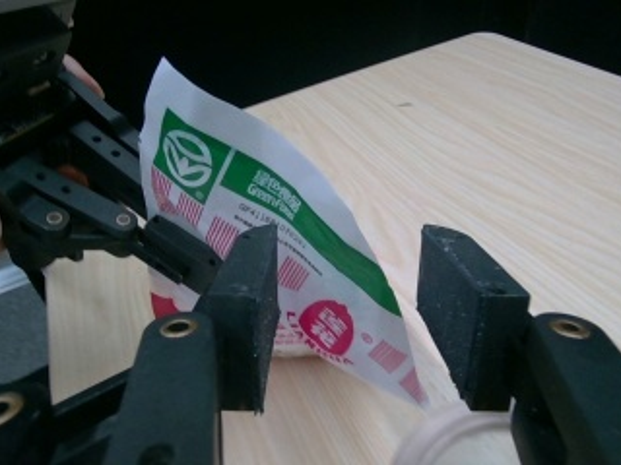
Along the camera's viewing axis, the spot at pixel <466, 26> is 55.8 in out.
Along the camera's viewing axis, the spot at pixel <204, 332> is 2.7 in out.
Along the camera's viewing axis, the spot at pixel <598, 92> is 17.1 in out.
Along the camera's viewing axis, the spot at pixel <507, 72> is 19.2 in out.
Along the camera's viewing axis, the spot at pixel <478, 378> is 3.0 in out.
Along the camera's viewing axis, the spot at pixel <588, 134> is 15.1 in out.
